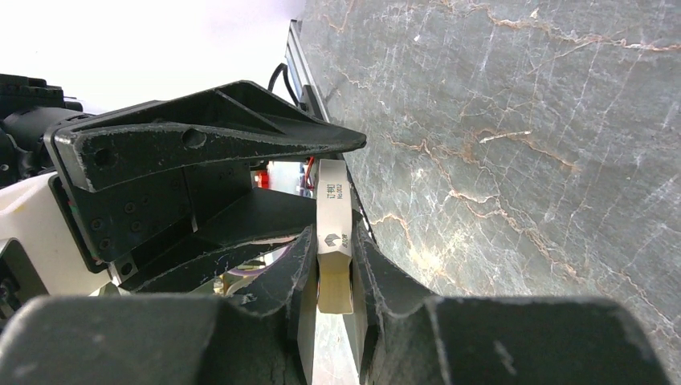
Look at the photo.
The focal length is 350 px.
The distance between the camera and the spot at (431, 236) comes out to 9.5 in.
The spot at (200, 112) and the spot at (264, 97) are 1.5 in apart.
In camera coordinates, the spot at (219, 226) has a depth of 7.4 in.
